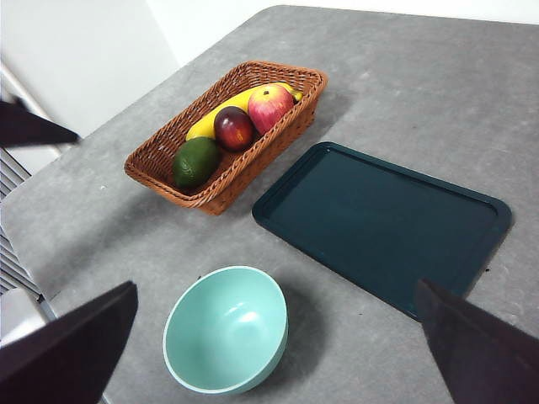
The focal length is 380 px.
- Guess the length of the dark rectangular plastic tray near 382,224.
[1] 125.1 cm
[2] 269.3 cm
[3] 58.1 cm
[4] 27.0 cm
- 4
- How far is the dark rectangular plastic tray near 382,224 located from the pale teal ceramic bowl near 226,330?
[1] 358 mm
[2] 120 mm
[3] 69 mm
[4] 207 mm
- 4
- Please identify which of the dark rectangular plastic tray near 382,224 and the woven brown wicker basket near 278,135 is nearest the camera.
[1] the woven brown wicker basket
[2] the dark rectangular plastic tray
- 2
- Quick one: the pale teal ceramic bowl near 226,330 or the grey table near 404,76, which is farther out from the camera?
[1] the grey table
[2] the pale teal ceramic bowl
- 1
